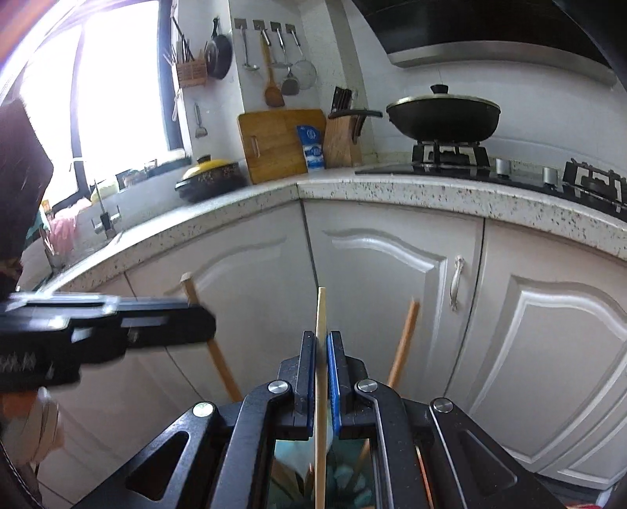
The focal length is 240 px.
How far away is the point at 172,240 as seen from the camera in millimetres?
413

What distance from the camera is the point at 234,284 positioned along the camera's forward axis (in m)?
0.563

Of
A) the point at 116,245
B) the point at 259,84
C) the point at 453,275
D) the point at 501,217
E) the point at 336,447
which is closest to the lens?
the point at 336,447

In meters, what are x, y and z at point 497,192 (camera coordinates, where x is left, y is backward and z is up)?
(-0.252, -0.249, 0.118)

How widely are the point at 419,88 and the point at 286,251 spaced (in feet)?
2.701

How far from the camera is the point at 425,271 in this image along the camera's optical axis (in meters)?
0.431

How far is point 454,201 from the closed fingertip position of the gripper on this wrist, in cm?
31.4

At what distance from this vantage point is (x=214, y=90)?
76.2 centimetres

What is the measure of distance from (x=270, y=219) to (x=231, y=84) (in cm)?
65.6

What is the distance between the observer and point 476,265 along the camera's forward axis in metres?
0.343

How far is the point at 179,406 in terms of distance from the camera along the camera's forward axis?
52.0 centimetres

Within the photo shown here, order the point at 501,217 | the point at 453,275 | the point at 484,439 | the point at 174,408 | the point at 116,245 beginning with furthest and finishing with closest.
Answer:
1. the point at 174,408
2. the point at 116,245
3. the point at 453,275
4. the point at 501,217
5. the point at 484,439

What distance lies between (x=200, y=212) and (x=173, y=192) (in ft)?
1.841

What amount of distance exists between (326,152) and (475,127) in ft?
1.954

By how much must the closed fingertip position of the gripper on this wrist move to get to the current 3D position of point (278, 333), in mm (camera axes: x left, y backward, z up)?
(111, -574, -129)

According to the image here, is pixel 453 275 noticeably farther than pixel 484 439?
Yes

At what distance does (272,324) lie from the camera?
2.216ft

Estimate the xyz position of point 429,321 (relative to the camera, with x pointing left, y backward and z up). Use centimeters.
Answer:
(-24.3, -47.2, -9.3)

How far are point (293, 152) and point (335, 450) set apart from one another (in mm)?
920

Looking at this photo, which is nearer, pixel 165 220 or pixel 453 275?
pixel 453 275

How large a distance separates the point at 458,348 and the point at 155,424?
80.0cm

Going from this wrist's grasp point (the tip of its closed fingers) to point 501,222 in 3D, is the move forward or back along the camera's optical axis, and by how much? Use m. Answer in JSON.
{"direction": "forward", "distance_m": 0.148}

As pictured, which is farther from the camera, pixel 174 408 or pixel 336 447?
pixel 174 408

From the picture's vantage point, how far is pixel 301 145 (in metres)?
0.830

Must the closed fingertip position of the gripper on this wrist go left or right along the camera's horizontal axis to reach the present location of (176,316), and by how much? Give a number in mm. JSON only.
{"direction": "left", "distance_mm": 60}

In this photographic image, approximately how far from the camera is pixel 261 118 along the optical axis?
2.392 ft

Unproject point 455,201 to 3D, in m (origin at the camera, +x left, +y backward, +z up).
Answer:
(-0.210, -0.307, 0.114)
